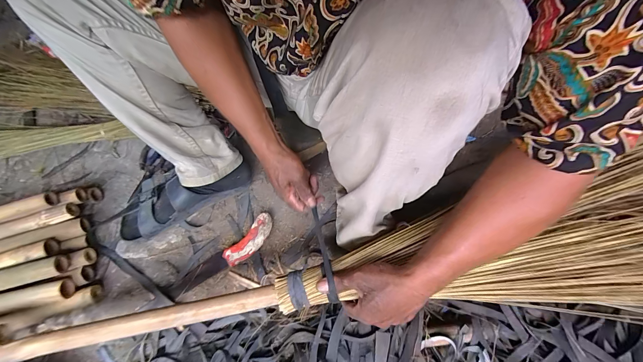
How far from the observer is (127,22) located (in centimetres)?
38.2

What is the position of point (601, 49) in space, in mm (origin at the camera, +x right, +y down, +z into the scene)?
(194, -91, 190)

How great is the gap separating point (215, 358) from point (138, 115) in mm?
456

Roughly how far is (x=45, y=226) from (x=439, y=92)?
74.8 centimetres

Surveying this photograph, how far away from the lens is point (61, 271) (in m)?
0.509

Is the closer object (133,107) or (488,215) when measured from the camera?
(488,215)

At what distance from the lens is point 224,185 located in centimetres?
59.9

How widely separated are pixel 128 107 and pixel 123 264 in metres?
0.324

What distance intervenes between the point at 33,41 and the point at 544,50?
157.2 cm

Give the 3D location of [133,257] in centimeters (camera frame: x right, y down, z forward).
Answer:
(-39.6, 16.1, 57.9)

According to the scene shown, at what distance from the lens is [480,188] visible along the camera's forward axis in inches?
12.46

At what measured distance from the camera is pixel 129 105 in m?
0.454

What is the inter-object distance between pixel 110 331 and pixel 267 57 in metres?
0.475

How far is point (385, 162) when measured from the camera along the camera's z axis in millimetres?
228

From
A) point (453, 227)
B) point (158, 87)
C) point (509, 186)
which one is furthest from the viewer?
point (158, 87)

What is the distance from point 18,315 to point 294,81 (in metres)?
0.613

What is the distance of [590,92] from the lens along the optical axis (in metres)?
0.217

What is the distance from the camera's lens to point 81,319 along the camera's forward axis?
0.535 meters

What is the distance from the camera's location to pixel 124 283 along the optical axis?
0.555 m

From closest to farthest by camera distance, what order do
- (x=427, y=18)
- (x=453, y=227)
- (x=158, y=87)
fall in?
(x=427, y=18) < (x=453, y=227) < (x=158, y=87)

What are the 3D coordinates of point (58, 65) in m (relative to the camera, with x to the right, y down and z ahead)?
(-0.872, -0.383, 0.912)

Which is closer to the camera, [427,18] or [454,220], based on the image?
[427,18]
